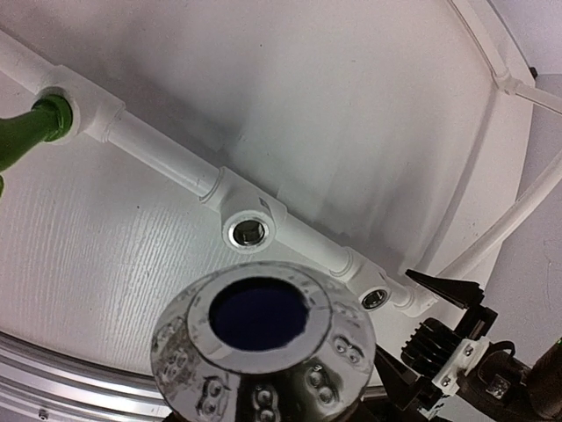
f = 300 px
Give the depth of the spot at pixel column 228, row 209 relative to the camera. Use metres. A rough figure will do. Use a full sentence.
The camera sees the spot at pixel column 228, row 209 at a depth of 0.21 metres.
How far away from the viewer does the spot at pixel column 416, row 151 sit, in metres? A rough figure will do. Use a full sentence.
From the look of it, the spot at pixel column 416, row 151 is 0.33 metres from the camera.
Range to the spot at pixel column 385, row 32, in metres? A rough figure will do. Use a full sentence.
The spot at pixel column 385, row 32 has a depth from the camera of 0.28 metres.
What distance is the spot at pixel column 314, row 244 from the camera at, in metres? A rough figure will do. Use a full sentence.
From the viewpoint of this photo, the spot at pixel column 314, row 244 is 0.26 metres away.
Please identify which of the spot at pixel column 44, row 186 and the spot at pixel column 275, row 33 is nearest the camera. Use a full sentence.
Weighing the spot at pixel column 44, row 186 against the spot at pixel column 275, row 33 for camera distance, the nearer is the spot at pixel column 44, row 186.
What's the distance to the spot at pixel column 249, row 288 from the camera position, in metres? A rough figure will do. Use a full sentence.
The camera sees the spot at pixel column 249, row 288 at a depth of 0.09 metres.
